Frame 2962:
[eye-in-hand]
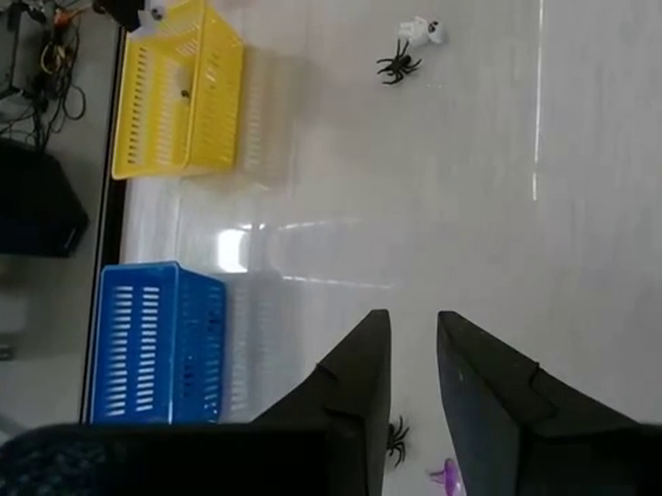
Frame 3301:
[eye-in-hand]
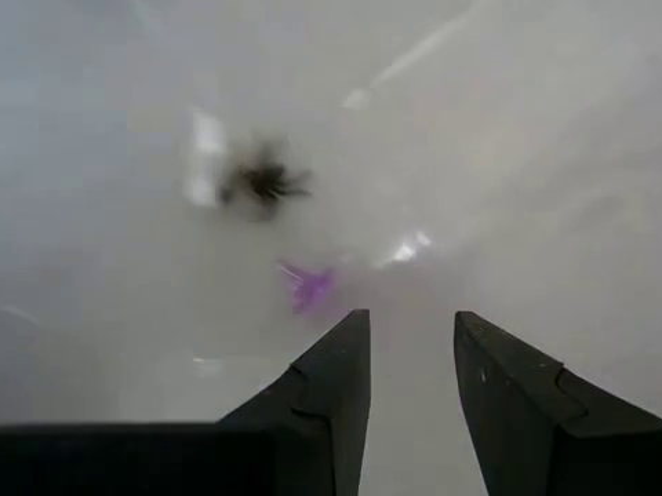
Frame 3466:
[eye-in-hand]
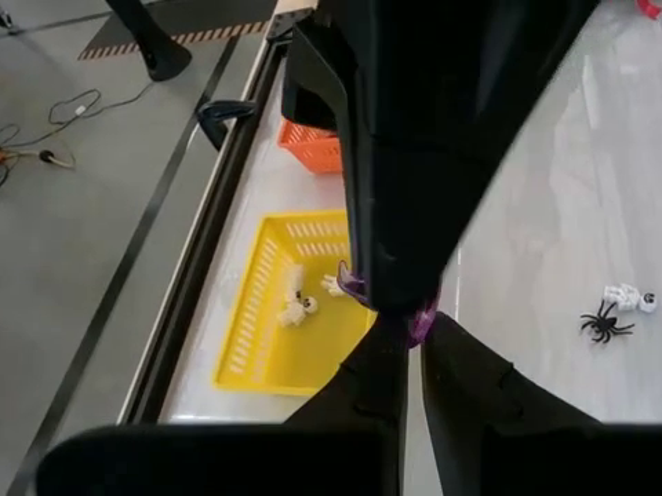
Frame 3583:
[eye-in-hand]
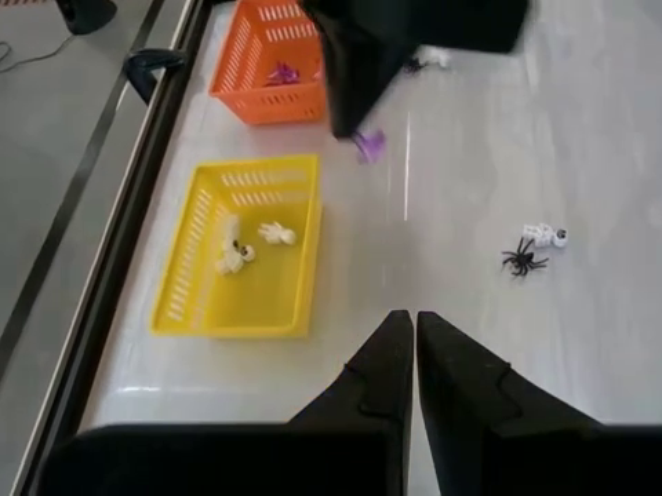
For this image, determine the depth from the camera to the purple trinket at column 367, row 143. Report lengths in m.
Depth: 0.432 meters.
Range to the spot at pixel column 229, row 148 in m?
The camera is 0.482 meters from the spot at pixel column 229, row 148.
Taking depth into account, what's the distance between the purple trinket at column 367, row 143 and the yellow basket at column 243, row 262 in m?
0.162 meters
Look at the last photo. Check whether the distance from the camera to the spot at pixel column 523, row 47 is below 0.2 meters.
no
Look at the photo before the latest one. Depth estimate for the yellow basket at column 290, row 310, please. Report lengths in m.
0.391 meters, roughly.
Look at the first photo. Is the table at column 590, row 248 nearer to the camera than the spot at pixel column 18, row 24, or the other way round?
The table at column 590, row 248, by the look of it.
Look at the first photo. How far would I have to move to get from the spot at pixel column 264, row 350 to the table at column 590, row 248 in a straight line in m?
About 0.259 meters, straight-line.
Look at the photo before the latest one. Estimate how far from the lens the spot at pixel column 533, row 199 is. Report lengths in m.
The camera is 0.378 meters from the spot at pixel column 533, row 199.
